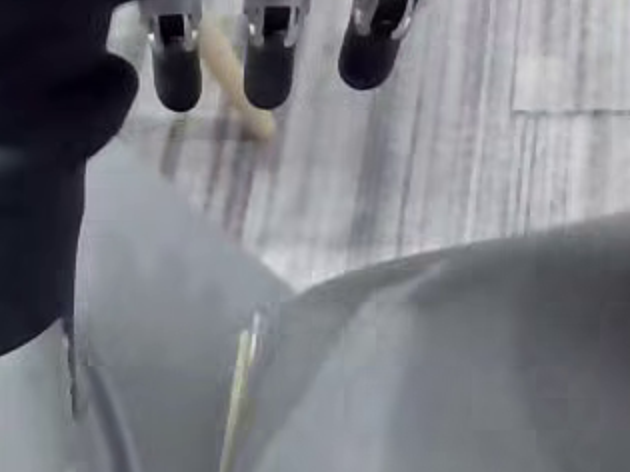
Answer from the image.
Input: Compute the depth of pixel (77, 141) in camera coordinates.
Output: I'd estimate 2.2 in.
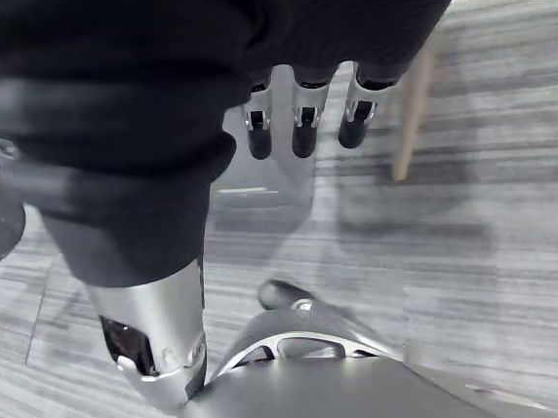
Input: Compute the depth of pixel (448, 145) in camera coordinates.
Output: I'd estimate 22.2 in.
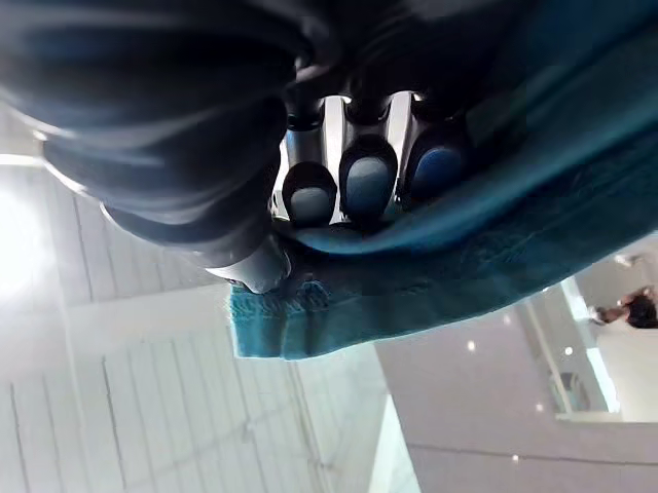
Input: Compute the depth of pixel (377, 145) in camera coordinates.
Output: I'd estimate 3.6 in.
